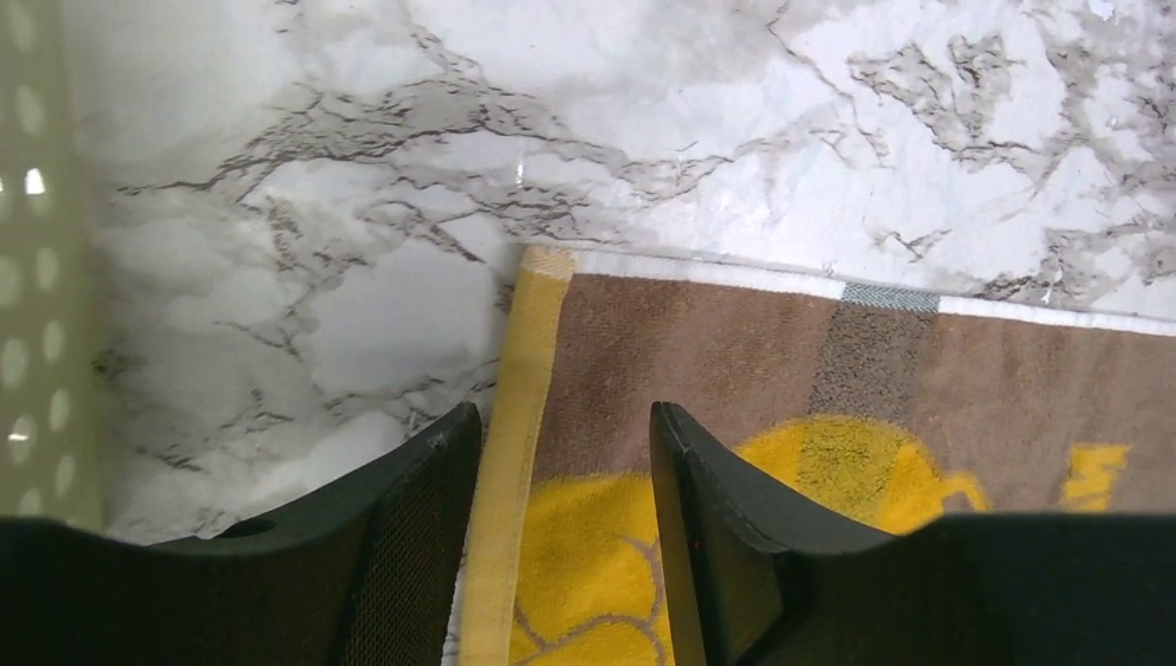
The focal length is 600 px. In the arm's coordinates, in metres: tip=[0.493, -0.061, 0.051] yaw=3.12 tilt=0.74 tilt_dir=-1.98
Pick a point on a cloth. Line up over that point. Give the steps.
Cloth: at (917, 403)
Spot straight below the gripper: (532, 382)
Gap right in the picture ~ 0.155 m
Gap up in the picture ~ -0.023 m
Picture right, in the arm's axes = (cos(yaw), sin(yaw)) = (cos(3.12), sin(3.12)) = (-1.000, 0.022)
Picture up, in the arm's axes = (-sin(yaw), cos(yaw)) = (-0.022, -1.000)
Move = gap right * picture right + gap up * picture up = 0.155 * (-1.000, 0.022) + (-0.023) * (-0.022, -1.000) = (-0.154, 0.026) m
Target = tip + move = (0.493, -0.061) + (-0.154, 0.026) = (0.339, -0.035) m
Distance to move = sqrt((-0.154)**2 + 0.026**2) = 0.156 m
Lined up to begin with (within 0.02 m)? 0.156 >= 0.02, so no
